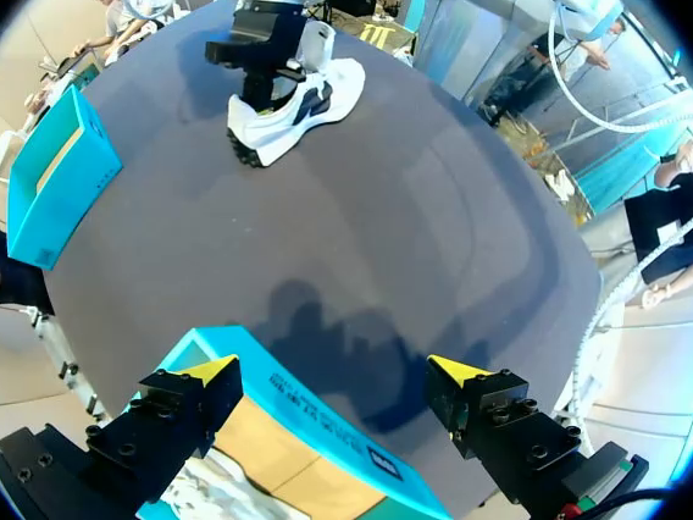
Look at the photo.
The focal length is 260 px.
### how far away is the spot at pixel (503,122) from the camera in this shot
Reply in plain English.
From the lens, the spot at pixel (503,122) is about 154.2 centimeters away.

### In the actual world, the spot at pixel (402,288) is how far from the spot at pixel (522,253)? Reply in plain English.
Measured in 3D, the distance from the spot at pixel (402,288) to the spot at pixel (522,253) is 26.7 centimeters.

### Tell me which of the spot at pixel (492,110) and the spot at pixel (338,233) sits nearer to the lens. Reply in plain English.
Of the spot at pixel (492,110) and the spot at pixel (338,233), the shallower in depth is the spot at pixel (338,233).

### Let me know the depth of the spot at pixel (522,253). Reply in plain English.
The distance between the lens and the spot at pixel (522,253) is 41.1 centimeters.

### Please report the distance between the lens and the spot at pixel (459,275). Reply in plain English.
The spot at pixel (459,275) is at a depth of 38.2 centimeters.

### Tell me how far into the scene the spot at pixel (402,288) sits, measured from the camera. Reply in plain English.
The distance between the lens and the spot at pixel (402,288) is 36.6 centimeters.

